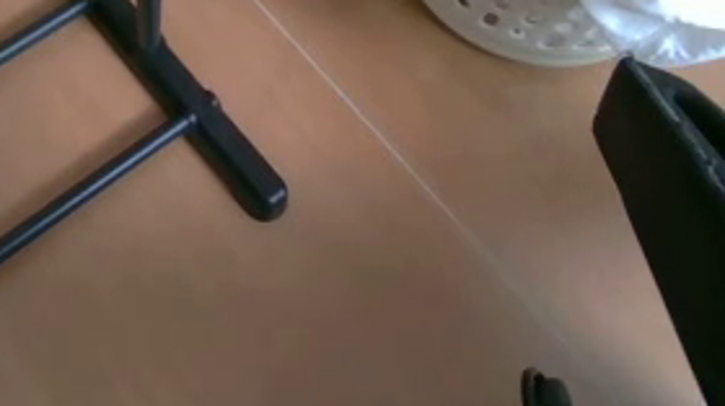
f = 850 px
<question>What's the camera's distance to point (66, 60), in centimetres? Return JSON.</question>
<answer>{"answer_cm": 81.6}</answer>
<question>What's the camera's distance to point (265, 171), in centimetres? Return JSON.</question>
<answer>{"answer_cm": 79.5}</answer>
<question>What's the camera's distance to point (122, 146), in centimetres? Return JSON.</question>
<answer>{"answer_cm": 80.3}</answer>
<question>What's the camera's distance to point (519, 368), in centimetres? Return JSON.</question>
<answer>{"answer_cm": 82.4}</answer>
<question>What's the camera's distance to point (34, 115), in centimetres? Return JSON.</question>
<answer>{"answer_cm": 79.1}</answer>
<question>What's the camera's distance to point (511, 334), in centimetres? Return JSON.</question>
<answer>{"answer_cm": 83.6}</answer>
